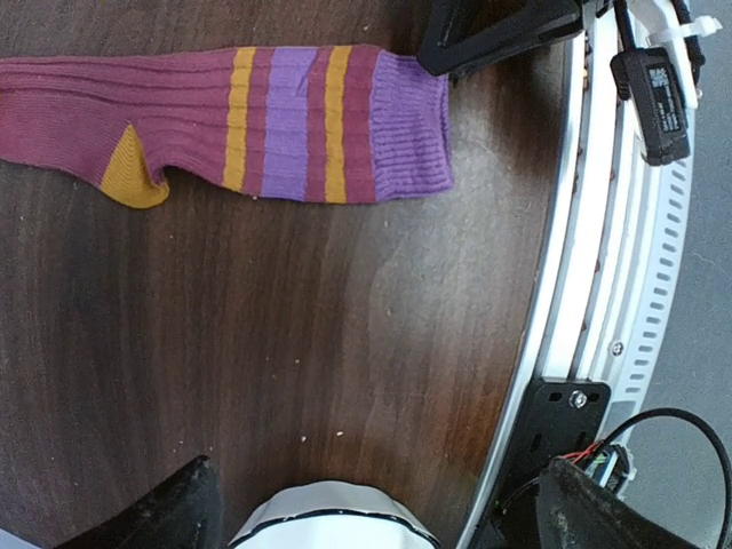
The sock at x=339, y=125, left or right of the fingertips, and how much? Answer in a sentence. The left/right displacement of the sock at x=339, y=125 relative to the tool tip is 21 millimeters left.
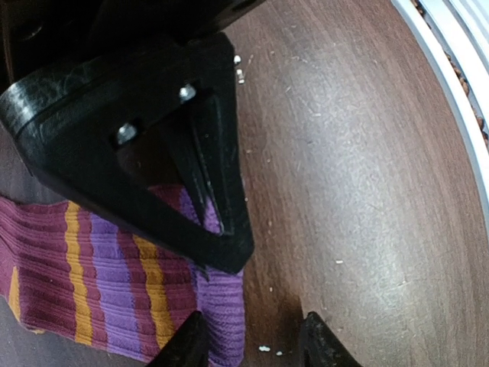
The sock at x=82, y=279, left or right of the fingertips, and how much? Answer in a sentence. The left/right displacement of the sock at x=82, y=279 relative to the tool tip is 89 millimeters left.
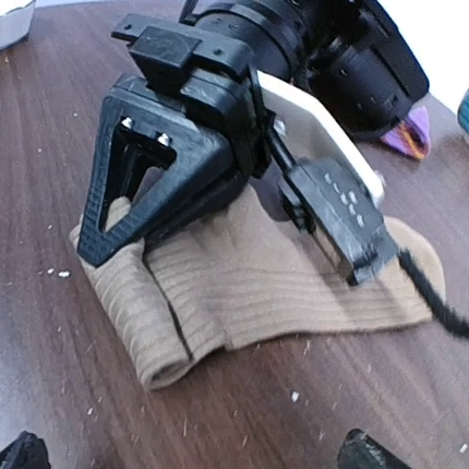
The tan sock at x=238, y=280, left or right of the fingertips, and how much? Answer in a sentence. The left/right displacement of the tan sock at x=238, y=280 relative to the tool tip is 24 millimeters right.
